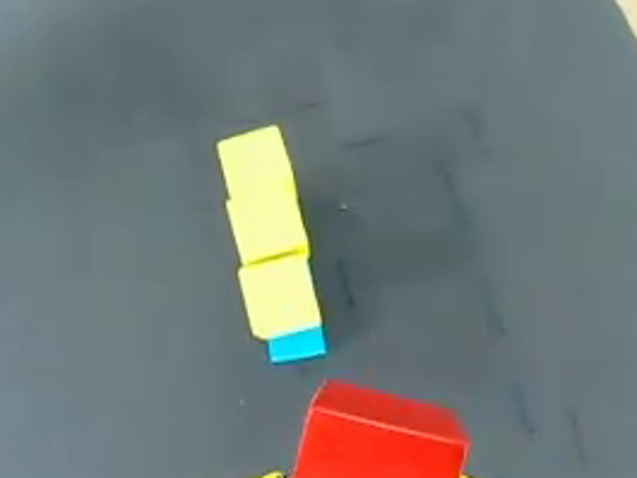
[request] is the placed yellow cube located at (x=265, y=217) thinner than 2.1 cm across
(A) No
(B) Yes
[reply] (A) No
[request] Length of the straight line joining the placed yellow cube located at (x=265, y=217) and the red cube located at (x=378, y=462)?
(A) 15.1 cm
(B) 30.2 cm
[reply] (A) 15.1 cm
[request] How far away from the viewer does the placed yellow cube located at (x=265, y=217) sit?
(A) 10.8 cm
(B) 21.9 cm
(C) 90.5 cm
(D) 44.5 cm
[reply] (B) 21.9 cm
